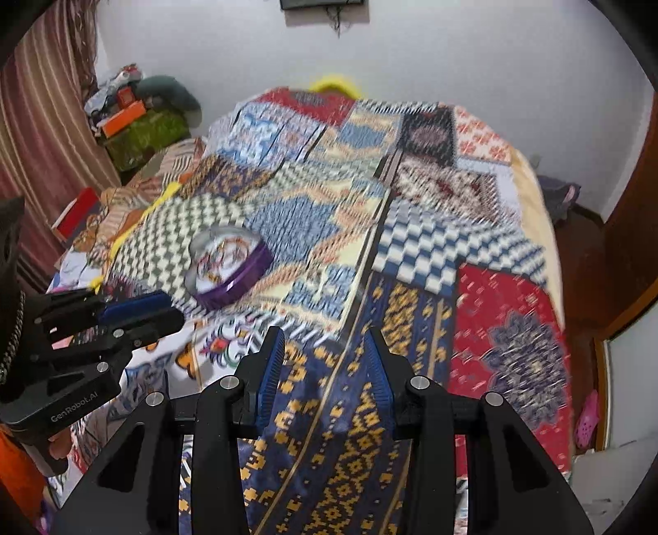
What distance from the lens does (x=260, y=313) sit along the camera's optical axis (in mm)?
205

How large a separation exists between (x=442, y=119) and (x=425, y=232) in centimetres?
47.3

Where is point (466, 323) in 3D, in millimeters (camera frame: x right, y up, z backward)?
(128, -46, -196)

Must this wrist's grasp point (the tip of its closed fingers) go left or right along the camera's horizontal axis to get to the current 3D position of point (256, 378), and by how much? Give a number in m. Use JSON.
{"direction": "left", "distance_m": 0.024}

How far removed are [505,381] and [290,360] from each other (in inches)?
6.96

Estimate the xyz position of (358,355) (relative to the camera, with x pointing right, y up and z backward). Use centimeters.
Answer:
(2.8, -6.3, -18.2)

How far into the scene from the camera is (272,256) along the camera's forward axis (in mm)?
279

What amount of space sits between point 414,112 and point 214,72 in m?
1.27

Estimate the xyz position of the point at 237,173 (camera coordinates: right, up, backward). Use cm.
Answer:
(-16.6, 19.5, -46.2)

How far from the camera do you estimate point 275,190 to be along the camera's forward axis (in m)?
0.41

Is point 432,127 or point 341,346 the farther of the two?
point 432,127

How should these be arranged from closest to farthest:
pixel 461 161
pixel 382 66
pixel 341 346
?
pixel 341 346
pixel 461 161
pixel 382 66

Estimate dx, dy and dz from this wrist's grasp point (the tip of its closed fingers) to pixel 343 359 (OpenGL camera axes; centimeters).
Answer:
(1.5, -2.8, -5.0)

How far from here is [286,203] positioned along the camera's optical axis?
32.8cm

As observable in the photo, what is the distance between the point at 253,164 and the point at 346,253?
1.153 feet

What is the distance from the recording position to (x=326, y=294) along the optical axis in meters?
0.21

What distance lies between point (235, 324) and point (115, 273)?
12.12 inches

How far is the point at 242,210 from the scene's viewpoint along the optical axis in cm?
34.2

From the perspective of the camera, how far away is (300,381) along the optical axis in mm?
167

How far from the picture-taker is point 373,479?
11.5 centimetres

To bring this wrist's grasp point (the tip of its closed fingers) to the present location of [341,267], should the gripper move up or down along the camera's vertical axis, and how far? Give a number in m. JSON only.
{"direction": "up", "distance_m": 0.040}

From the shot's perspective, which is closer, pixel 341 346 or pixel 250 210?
pixel 341 346

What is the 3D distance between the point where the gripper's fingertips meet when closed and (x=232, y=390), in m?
0.06

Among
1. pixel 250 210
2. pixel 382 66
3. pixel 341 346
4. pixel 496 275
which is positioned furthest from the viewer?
pixel 382 66

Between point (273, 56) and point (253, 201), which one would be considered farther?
point (273, 56)

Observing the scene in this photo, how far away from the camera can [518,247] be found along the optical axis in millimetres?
240

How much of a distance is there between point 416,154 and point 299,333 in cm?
47.0
